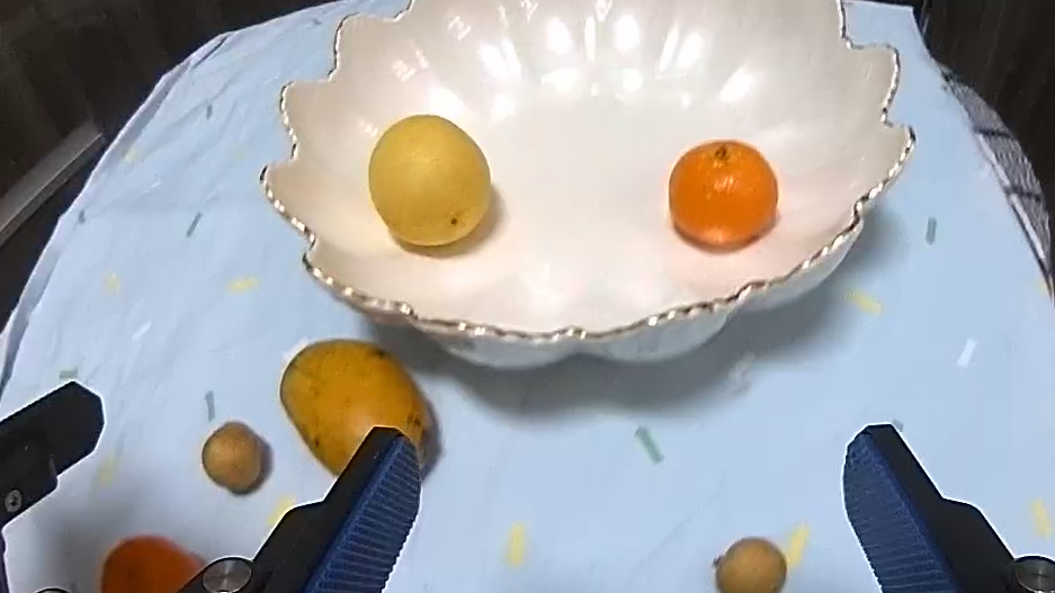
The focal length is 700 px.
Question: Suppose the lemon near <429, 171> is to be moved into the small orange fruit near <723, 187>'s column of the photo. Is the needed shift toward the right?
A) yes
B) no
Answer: A) yes

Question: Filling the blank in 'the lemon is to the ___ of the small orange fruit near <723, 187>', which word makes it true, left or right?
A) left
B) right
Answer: A) left

